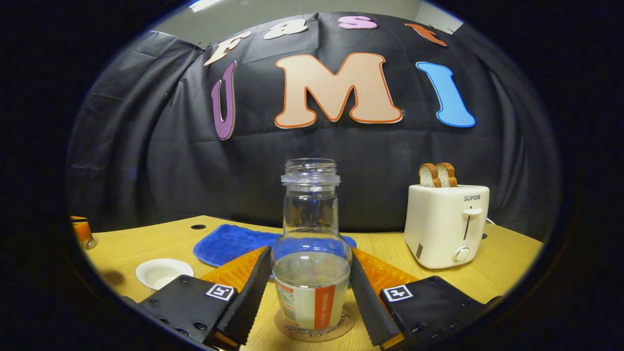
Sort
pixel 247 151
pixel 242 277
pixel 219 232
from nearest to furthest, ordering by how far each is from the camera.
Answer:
1. pixel 242 277
2. pixel 219 232
3. pixel 247 151

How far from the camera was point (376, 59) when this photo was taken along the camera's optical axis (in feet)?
1.298

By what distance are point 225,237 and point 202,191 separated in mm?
341

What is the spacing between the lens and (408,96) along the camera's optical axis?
0.382 m

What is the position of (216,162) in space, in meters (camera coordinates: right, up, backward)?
(-0.363, 0.060, -0.555)

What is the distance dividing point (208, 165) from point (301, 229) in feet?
1.983

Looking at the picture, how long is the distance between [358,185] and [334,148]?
0.136 m

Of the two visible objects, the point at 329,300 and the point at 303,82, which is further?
the point at 303,82

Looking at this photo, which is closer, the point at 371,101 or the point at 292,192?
the point at 292,192

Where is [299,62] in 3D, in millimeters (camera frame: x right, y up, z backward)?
(-47, 452, -455)

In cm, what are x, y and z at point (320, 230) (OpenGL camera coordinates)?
(0.6, -4.4, -11.0)

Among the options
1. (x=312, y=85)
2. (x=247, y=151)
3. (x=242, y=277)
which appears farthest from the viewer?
(x=247, y=151)

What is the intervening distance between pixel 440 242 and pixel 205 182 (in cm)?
74.0

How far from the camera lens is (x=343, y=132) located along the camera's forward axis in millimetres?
444

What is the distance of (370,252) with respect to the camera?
331 mm

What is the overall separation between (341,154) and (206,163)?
20.04 inches

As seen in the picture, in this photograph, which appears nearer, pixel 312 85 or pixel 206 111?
pixel 312 85

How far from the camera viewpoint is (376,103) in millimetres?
408

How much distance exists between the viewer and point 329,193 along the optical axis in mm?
111

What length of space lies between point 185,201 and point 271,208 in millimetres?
416

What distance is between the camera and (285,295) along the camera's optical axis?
9.5cm

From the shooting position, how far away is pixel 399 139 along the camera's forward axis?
1.320ft

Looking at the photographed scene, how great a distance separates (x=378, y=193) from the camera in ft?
1.427
